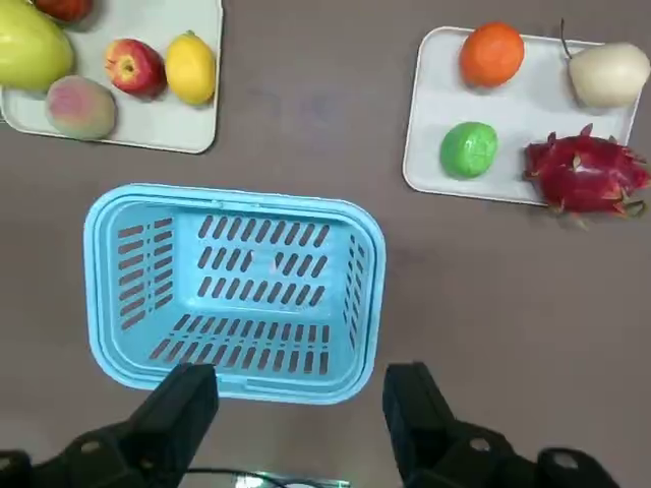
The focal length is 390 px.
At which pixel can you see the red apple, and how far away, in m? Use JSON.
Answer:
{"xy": [136, 68], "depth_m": 0.492}

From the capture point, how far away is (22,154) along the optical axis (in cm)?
57.1

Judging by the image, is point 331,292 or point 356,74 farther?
point 331,292

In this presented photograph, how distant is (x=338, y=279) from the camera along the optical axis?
0.600 meters

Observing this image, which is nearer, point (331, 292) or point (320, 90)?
point (320, 90)

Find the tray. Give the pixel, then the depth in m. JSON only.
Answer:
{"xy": [432, 101], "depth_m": 0.542}

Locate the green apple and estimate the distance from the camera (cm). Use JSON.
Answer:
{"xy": [469, 149], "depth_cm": 49.2}

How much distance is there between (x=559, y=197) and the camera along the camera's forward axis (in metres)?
0.500

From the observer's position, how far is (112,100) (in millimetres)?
539

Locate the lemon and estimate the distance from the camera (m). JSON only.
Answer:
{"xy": [190, 68], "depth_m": 0.489}

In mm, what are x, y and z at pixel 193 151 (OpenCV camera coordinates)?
(-193, -138, 562)

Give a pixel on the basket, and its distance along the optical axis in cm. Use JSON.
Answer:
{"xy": [235, 295], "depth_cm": 61.2}

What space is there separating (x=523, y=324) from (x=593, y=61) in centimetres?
37.3

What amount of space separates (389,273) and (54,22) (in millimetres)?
571

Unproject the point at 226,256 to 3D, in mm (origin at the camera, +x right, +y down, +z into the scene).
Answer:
(-155, 13, 599)

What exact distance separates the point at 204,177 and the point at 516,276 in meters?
0.486

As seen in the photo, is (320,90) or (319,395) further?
(320,90)

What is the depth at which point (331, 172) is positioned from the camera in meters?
0.567

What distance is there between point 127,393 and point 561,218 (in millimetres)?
738

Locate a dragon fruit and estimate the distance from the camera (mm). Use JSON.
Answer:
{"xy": [584, 175], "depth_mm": 476}

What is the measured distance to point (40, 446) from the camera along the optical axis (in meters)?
0.673

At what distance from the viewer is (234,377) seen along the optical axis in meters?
0.460

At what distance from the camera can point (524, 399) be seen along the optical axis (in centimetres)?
63.4
